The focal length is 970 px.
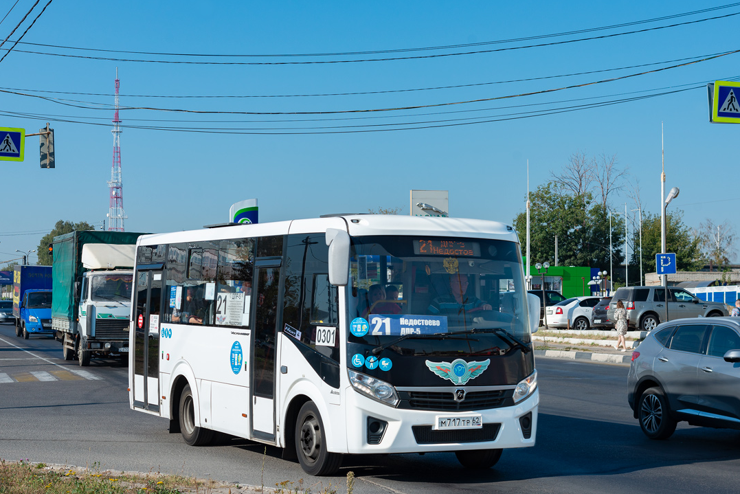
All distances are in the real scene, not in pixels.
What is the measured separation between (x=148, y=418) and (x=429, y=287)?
24.5 ft

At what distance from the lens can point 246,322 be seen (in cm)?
1113

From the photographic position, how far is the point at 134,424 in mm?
14583

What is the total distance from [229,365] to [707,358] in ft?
19.5

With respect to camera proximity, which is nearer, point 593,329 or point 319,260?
point 319,260

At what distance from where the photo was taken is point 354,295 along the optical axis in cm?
945

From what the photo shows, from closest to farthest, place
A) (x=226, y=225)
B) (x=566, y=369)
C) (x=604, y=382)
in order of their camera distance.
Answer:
(x=226, y=225), (x=604, y=382), (x=566, y=369)

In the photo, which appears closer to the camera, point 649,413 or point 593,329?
point 649,413

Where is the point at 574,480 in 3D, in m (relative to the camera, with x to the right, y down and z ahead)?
(2.09, 2.39, 9.99)

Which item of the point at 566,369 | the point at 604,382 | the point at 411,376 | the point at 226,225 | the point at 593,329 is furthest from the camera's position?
the point at 593,329

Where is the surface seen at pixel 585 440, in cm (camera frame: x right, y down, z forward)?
(289, 259, 1306)

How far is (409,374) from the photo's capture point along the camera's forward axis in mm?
9331

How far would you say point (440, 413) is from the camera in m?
9.39

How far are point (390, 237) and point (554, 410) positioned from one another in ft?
25.8

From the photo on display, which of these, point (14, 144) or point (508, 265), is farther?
point (14, 144)

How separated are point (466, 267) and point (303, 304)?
1.73m

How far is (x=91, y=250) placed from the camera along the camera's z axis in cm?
2743

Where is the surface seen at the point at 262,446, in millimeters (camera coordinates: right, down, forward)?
(-1377, 2551, 12387)

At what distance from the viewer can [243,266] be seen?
11.4 meters

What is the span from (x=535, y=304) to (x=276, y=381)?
113 inches

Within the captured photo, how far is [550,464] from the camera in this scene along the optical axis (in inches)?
437

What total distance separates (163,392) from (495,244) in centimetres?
535

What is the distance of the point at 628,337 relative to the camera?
36.7 meters
